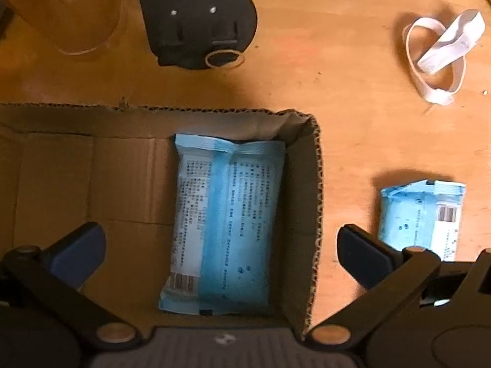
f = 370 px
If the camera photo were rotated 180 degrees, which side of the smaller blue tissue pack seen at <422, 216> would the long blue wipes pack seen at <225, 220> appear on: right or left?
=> Right
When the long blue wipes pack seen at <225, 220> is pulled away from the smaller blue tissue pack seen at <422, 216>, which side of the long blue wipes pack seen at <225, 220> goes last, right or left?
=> Right
